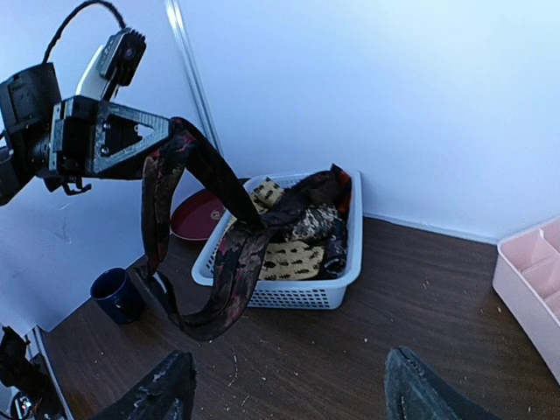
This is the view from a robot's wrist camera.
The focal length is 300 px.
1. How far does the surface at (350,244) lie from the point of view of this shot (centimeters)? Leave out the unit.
45.6
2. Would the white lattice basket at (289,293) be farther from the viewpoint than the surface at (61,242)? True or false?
False
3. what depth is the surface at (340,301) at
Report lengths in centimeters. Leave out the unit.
44.9
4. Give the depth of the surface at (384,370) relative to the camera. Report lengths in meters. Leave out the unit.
0.350
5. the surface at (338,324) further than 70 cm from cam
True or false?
False
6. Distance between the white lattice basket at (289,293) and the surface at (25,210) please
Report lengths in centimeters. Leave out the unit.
61.4
